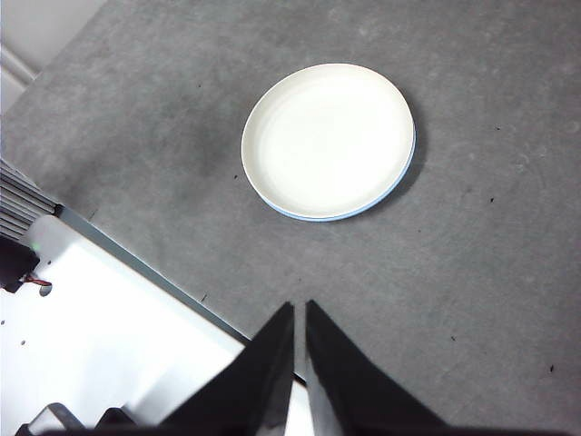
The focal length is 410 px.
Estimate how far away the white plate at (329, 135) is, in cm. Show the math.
True span: about 20.0 cm
Edges: (250, 181), (406, 103)
Apparent span = sqrt((406 - 250)^2 + (181 - 103)^2) = 174 px
Distance = focal length * true span / apparent span = 410 * 20.0 / 174 = 47.1 cm
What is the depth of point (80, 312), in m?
0.50
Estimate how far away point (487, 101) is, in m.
0.47
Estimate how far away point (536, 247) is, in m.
0.39
